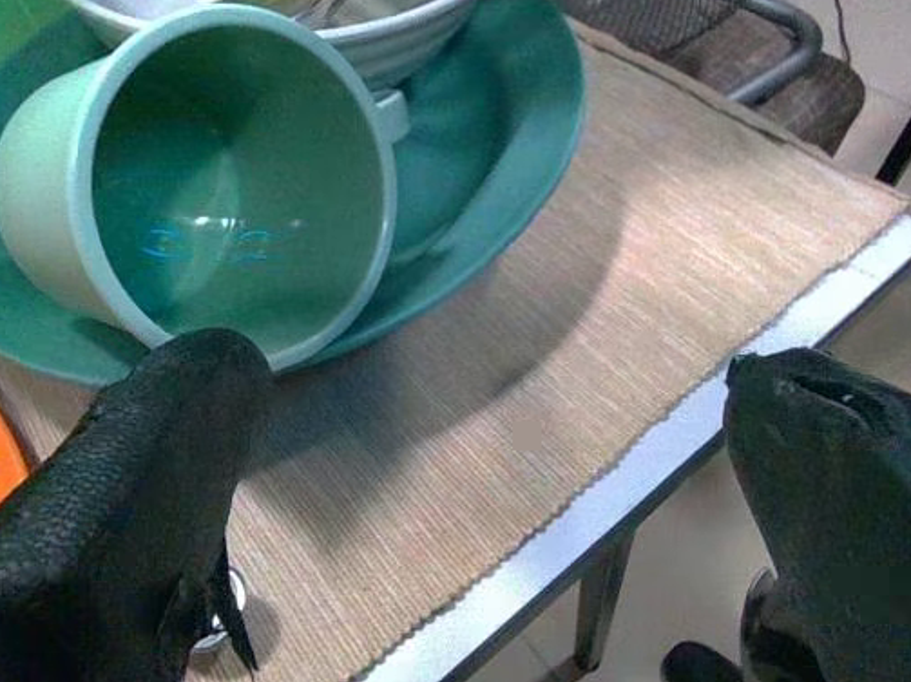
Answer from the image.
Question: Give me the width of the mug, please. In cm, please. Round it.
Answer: 10 centimetres

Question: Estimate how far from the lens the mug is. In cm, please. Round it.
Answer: 21 centimetres

